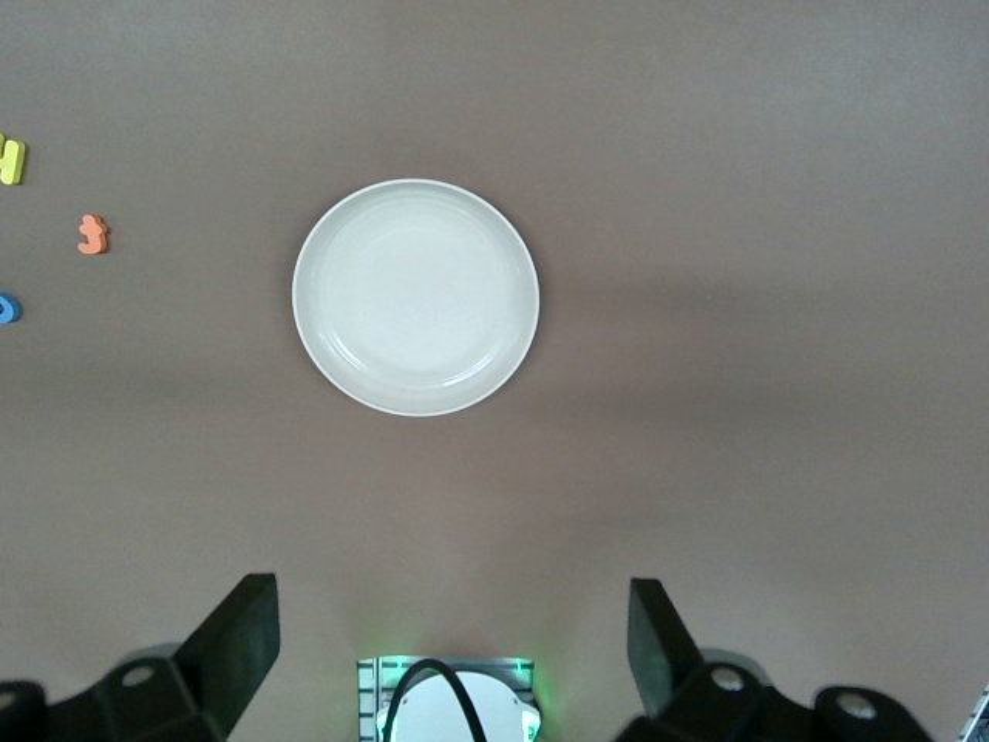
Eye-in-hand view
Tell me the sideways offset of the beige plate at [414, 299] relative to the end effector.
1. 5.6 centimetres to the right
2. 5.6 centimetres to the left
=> 2
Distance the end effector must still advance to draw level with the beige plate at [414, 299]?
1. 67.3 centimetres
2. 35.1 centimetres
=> 2
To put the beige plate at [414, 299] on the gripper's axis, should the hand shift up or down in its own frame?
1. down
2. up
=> 2
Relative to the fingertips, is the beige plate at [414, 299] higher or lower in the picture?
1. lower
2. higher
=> 2
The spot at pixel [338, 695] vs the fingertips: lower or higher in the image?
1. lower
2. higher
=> 1
